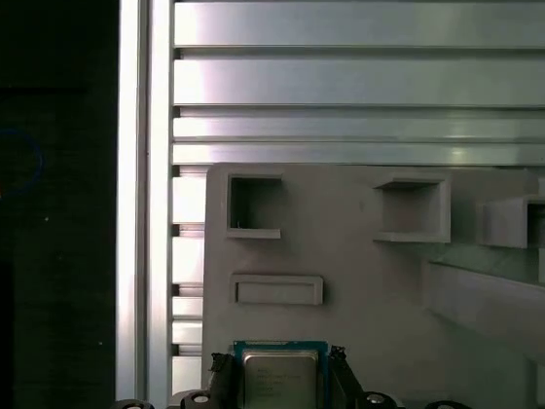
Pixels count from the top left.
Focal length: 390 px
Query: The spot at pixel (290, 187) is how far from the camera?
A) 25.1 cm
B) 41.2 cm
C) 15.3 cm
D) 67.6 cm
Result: A) 25.1 cm
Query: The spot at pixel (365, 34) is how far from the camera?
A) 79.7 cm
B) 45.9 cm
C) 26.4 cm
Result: C) 26.4 cm
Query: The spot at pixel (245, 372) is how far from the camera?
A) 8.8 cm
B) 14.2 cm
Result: B) 14.2 cm
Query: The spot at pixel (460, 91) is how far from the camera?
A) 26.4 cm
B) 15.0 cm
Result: A) 26.4 cm
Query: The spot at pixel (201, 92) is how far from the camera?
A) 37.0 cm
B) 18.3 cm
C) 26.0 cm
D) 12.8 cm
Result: C) 26.0 cm
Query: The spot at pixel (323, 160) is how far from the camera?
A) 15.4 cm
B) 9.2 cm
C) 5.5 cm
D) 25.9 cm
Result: D) 25.9 cm
